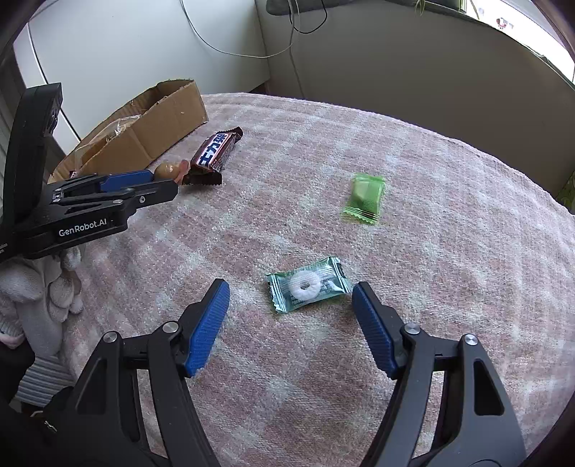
* **depth order the spot at (238,40) vs the spot at (334,180) - farther:** the spot at (238,40)
* **the spot at (334,180) → the green candy at (364,198) length:** 3.1cm
* **estimated depth of the green candy at (364,198):** 15.3cm
* **nearest to cam (the spot at (463,168)|the spot at (250,361)):** the spot at (250,361)
* **farther from camera (the spot at (225,319) vs the spot at (245,229)):** the spot at (245,229)
* **the spot at (268,105) distance from viewpoint:** 26.2cm
